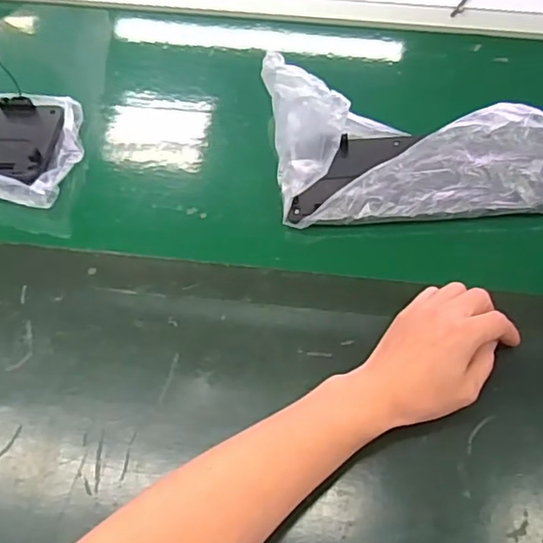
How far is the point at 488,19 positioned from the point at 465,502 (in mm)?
590

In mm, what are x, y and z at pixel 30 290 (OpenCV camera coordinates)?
(-229, 18, 578)

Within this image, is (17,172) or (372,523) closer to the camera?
(372,523)

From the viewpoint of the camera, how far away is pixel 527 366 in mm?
495

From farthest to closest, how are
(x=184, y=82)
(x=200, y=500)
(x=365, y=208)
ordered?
(x=184, y=82)
(x=365, y=208)
(x=200, y=500)

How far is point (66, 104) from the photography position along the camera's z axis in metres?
0.691

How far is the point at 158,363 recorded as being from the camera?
20.89 inches

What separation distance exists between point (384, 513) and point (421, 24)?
2.024 feet

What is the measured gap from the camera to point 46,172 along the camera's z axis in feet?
2.096

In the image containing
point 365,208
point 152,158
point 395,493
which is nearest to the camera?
point 395,493

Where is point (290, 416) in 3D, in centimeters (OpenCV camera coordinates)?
(1.6, 11.1, 44.2)

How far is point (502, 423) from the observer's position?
0.472 m

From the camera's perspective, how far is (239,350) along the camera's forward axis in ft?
1.732

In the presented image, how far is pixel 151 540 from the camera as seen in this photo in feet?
1.274

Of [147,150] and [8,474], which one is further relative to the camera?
[147,150]

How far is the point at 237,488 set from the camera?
0.412 meters

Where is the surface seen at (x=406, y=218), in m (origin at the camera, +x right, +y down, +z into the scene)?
(0.139, -0.055, 0.583)

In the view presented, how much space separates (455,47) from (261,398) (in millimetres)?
527

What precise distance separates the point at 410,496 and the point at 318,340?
153 millimetres

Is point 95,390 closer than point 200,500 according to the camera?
No

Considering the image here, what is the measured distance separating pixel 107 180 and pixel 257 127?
17.5cm

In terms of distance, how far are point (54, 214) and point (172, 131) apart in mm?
159

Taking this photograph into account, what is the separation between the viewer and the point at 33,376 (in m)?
0.536
